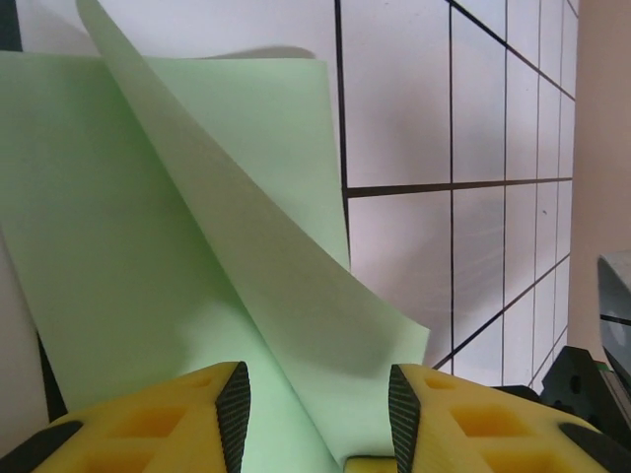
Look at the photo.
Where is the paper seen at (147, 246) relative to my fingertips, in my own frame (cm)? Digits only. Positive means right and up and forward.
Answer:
[-4.1, 2.9, 1.3]
